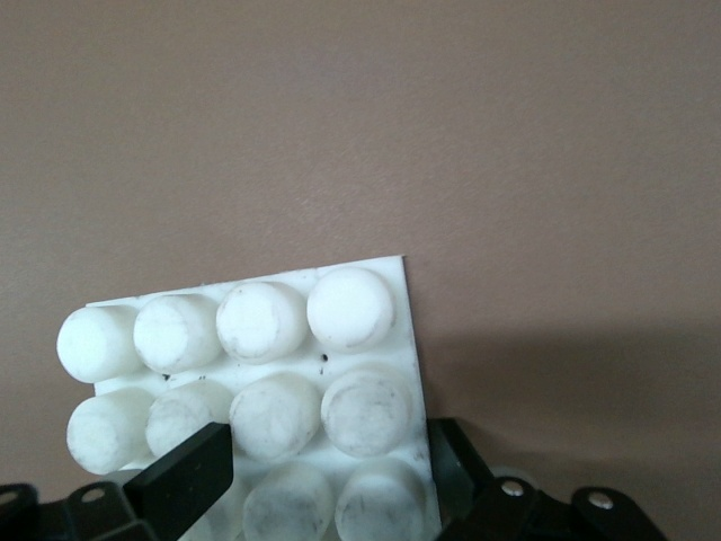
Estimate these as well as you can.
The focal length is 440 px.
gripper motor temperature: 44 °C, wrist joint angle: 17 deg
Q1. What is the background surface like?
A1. It is a plain, smooth brown surface.

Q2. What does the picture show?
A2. A black gripper is around a white, flat-based object with rows of round raised studs, against a plain brown surface.

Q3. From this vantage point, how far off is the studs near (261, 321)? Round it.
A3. 0.14 m

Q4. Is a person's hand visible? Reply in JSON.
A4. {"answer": "no"}

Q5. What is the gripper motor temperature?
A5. 44 °C

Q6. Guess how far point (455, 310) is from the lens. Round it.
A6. 0.15 m

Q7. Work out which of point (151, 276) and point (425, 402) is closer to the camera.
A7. Point (425, 402)

